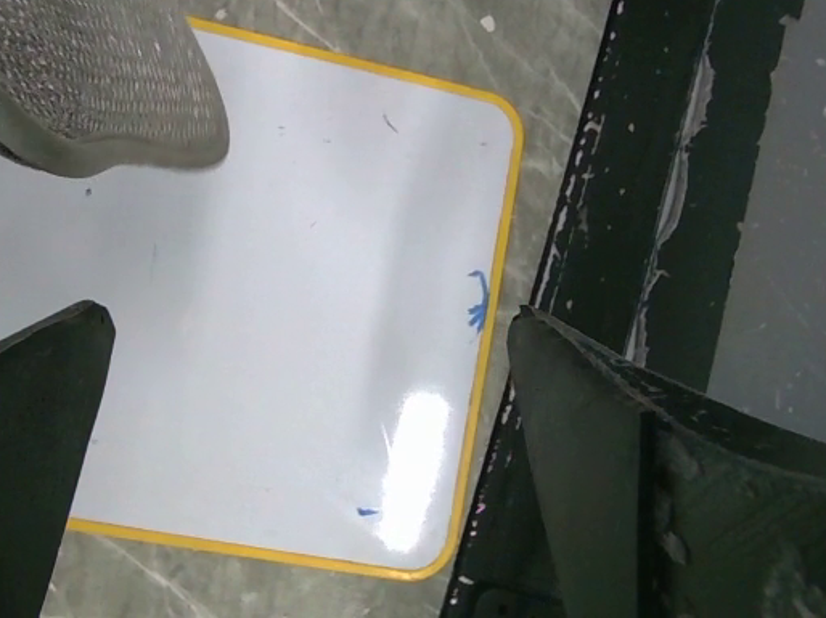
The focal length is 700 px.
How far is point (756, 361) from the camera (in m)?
0.419
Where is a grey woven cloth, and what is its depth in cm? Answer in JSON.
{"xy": [49, 47], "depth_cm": 13.2}
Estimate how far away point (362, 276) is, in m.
0.388
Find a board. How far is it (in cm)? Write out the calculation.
Location: (291, 272)
Edges: (105, 533), (226, 27)
Apparent span = sqrt((226 - 105)^2 + (533 - 27)^2) = 520 px
Real span ≈ 27.9 cm
Depth = focal length * real span / apparent span = 700 * 27.9 / 520 = 37.6 cm
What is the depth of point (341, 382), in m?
0.380
